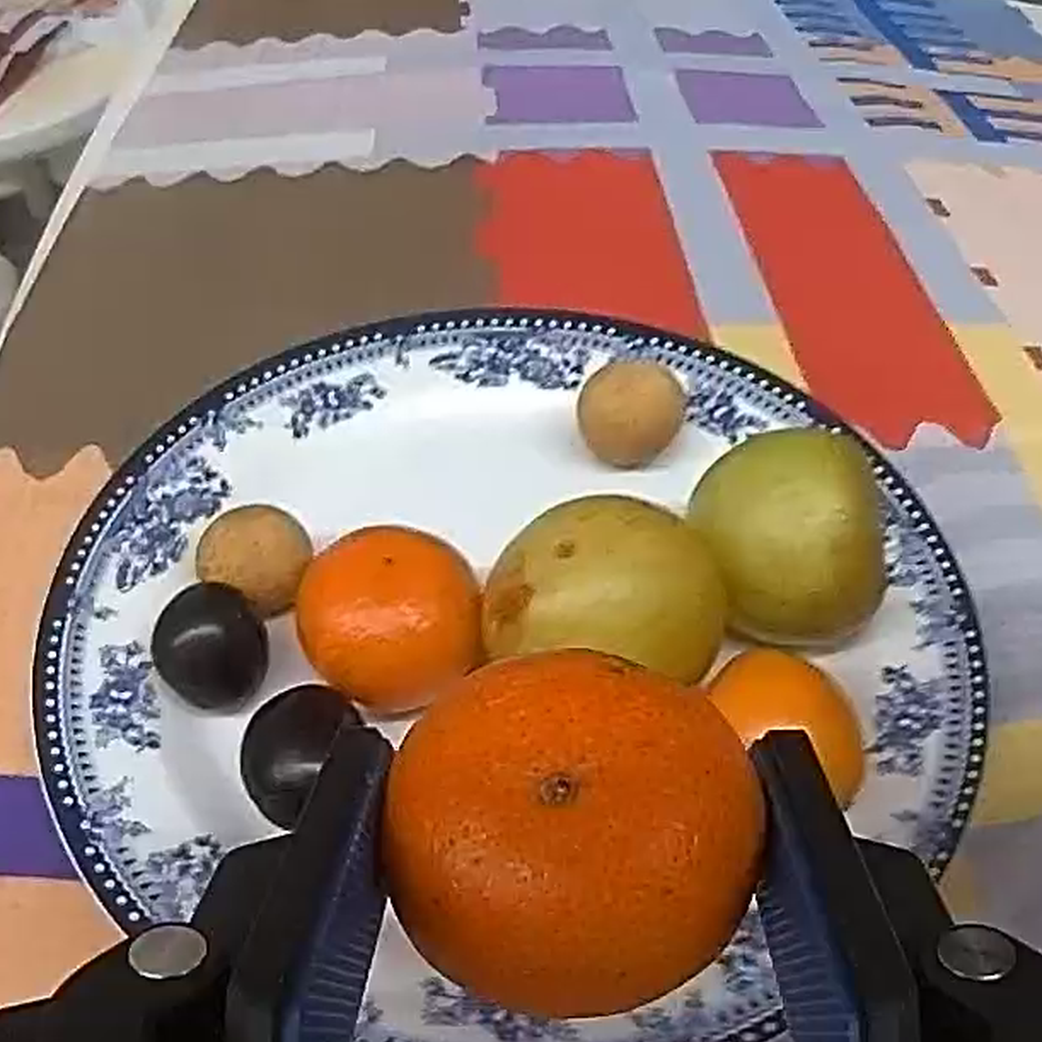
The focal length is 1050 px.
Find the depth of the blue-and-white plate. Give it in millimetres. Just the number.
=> 285
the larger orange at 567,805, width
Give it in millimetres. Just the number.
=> 38
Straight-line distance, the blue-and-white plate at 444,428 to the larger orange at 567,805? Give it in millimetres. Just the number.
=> 199
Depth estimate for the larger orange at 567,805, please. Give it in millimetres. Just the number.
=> 94
